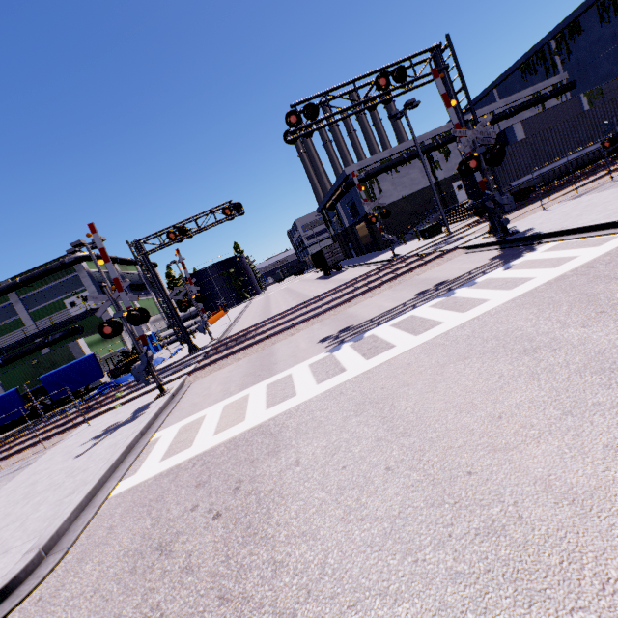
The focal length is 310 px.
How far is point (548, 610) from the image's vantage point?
84.4 inches

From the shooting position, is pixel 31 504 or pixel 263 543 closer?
pixel 263 543

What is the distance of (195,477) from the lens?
5977mm

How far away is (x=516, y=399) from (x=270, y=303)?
3543cm

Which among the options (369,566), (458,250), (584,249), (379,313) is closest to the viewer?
(369,566)

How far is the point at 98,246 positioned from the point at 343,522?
44.1ft

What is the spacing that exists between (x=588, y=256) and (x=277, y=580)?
9.89 metres

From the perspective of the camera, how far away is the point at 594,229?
31.3ft

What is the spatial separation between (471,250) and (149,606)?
16313mm

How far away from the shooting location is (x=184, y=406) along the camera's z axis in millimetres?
11133

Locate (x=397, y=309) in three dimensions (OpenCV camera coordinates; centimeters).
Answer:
(317, 2, 1108)

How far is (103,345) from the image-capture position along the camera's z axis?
33688 mm

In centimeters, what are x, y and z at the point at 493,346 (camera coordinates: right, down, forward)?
(348, 70, 581)

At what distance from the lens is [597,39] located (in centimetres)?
3462

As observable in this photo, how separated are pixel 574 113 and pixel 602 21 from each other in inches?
494

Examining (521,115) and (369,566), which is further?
(521,115)

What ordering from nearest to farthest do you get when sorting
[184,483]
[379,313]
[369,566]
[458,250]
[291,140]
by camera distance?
1. [369,566]
2. [184,483]
3. [379,313]
4. [291,140]
5. [458,250]

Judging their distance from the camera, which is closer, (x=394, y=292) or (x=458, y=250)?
(x=394, y=292)

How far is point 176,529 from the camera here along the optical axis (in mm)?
4734

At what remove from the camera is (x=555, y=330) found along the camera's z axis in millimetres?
5402

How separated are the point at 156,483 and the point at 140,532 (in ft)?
4.73

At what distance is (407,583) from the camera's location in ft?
8.79

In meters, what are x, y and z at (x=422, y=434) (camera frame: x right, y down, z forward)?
(1.61, 1.77, 4.38)
